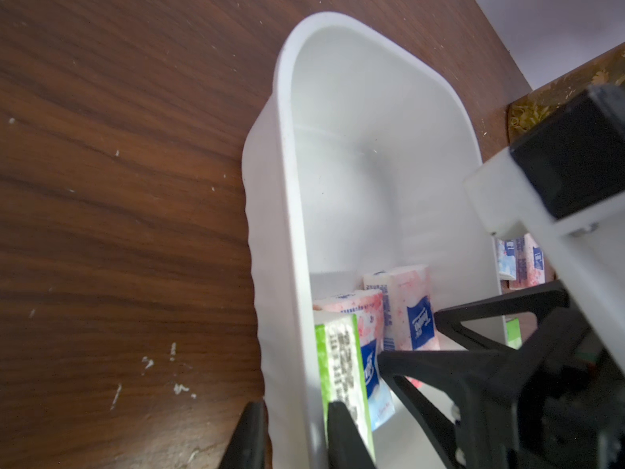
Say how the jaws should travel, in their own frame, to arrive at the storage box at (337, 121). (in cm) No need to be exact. 2 cm to the right, then 8 cm up, then 14 cm forward
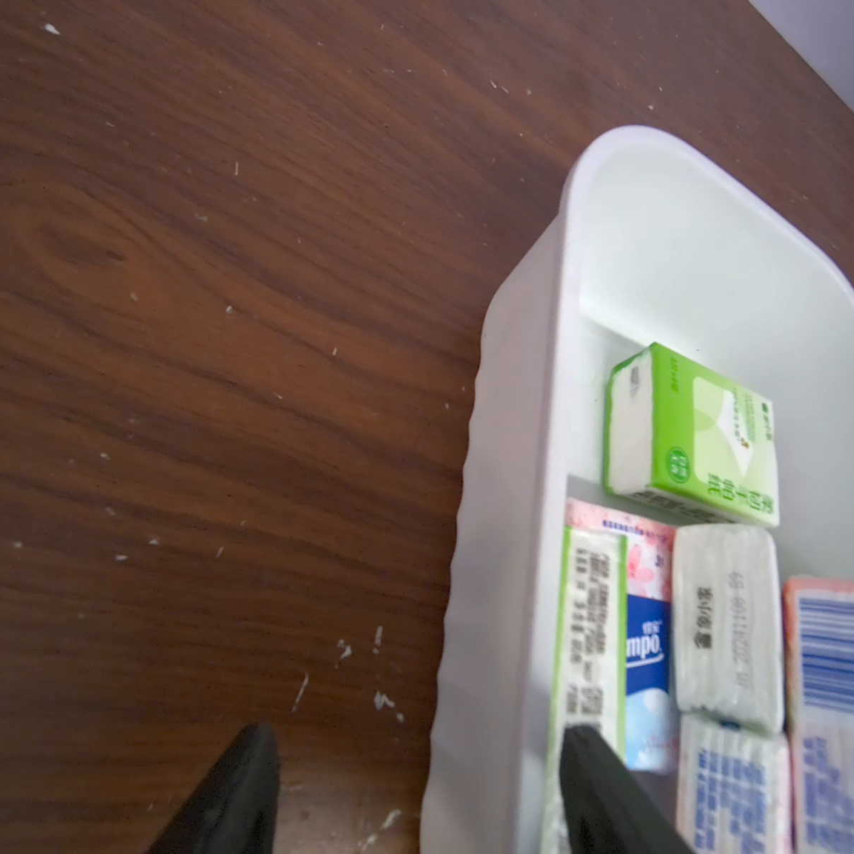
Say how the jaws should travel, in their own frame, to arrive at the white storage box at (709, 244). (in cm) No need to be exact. 10 cm to the right, then 8 cm up, then 13 cm forward
